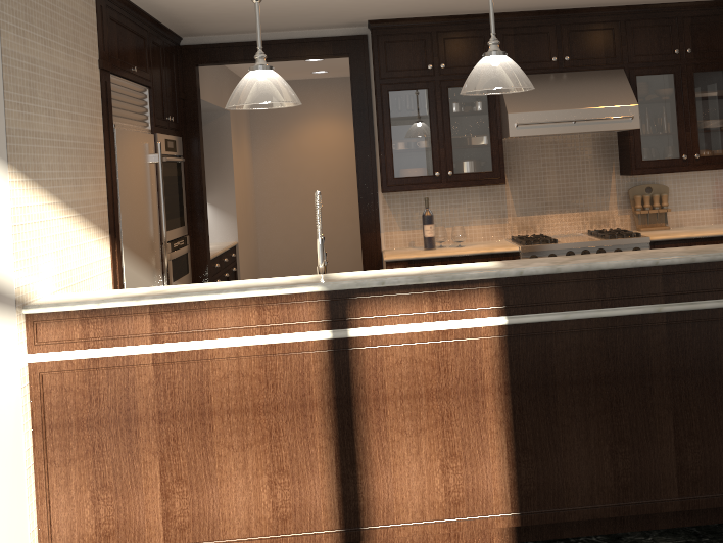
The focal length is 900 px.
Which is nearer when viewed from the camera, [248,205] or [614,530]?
[614,530]

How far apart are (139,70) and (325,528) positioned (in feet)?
10.0

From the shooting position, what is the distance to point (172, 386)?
359 centimetres

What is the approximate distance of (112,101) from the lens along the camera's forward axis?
16.1 ft

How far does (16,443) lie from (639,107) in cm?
477

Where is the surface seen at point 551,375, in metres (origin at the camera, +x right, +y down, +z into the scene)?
(0.75, 0.41, 3.59)

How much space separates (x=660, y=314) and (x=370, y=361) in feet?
3.79

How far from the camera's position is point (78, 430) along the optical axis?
11.9 feet

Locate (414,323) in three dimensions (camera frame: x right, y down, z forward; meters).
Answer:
(0.21, 0.20, 3.56)

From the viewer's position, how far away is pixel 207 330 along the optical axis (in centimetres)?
356

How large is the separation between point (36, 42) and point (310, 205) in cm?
666

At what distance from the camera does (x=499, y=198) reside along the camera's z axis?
6.80m

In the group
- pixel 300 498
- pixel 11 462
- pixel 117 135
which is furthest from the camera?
pixel 117 135

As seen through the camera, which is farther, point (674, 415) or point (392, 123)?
point (392, 123)

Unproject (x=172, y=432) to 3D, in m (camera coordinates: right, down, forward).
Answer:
(-0.72, 0.60, 3.61)

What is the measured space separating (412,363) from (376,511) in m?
0.58

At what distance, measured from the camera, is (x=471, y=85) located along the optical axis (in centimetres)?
364

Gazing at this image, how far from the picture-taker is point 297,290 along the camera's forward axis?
3.53 metres

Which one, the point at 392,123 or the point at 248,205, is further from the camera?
the point at 248,205

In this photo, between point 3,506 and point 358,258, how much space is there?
7224mm

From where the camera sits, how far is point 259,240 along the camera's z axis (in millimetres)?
10391

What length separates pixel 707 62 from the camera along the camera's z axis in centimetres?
638

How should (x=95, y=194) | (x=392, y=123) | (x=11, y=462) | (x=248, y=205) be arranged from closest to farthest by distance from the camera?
(x=11, y=462) → (x=95, y=194) → (x=392, y=123) → (x=248, y=205)
